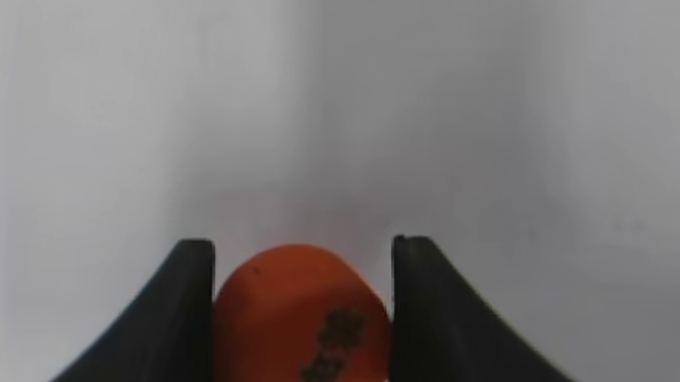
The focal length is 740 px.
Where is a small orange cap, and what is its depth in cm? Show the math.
Location: (298, 345)
Edges: (214, 348), (388, 348)
Apparent size = 388 − 214 = 174 px
Actual size ≈ 2.5 cm
Depth = focal length × actual size / apparent size = 740 × 2.5 / 174 = 10.6 cm
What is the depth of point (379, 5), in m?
0.127
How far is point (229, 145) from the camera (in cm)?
12.8
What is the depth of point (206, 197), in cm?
12.8
